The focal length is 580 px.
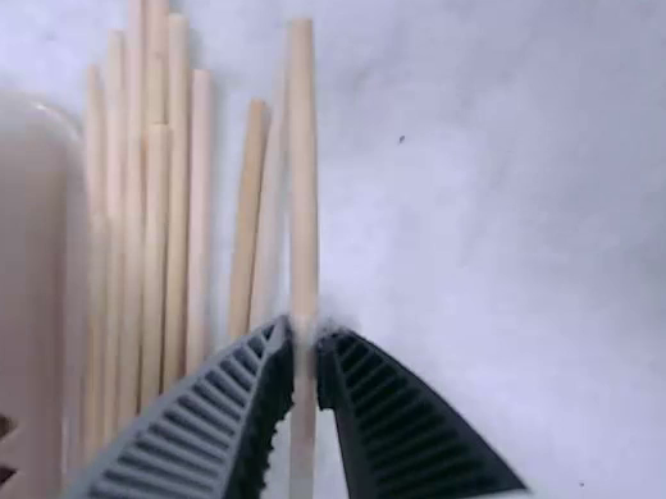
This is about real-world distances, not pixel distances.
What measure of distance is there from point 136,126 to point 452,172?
0.088 m

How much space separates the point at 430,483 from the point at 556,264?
90 mm

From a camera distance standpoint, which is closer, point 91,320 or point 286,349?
point 286,349

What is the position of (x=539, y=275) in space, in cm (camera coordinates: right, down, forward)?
(5.7, 0.7, 16.0)

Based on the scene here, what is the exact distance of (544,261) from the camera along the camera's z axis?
0.158 meters

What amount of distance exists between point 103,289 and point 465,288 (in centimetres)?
10.7

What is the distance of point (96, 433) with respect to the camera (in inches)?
7.50

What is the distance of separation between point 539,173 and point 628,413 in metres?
0.074

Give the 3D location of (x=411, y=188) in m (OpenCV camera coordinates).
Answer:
(0.022, -0.017, 0.159)

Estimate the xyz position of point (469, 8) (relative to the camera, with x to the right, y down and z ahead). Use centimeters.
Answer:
(3.4, -6.1, 14.4)

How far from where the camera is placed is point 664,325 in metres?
0.158

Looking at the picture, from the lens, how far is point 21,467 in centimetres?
16.9

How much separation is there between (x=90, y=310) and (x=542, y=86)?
144 mm

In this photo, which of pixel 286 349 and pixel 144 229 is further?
pixel 144 229

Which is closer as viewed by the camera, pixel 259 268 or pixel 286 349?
pixel 286 349

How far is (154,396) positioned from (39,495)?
4.7 cm

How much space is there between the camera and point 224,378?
10.7 cm

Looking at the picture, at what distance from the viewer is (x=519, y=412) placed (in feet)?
0.561

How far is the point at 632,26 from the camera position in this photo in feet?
0.462

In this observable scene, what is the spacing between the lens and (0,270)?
0.462ft

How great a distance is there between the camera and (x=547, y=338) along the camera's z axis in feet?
0.538
